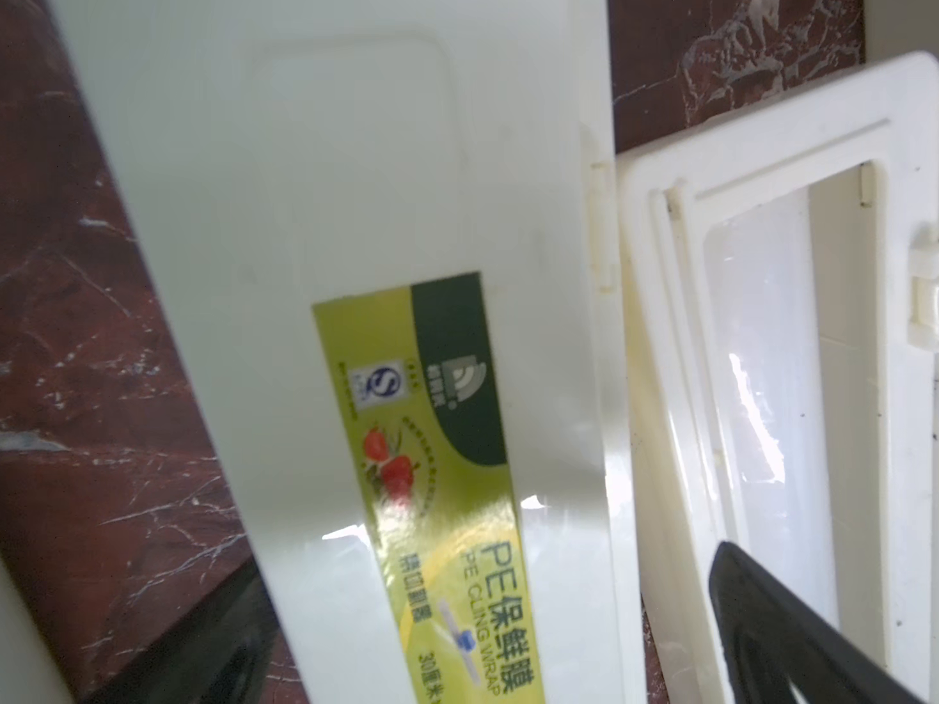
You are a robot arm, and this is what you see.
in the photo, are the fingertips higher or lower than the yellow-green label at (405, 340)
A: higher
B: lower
B
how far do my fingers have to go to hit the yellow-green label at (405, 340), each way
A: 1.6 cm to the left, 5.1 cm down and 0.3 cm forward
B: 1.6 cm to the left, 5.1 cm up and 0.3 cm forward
B
